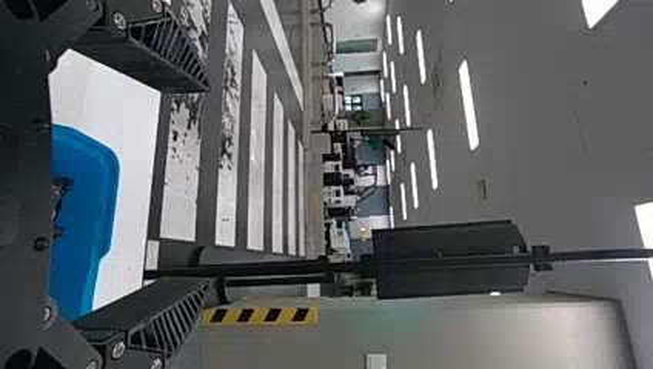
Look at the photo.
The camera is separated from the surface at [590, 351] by 6.6 feet.
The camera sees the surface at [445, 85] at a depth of 19.0 feet.
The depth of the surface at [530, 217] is 10.3 feet.
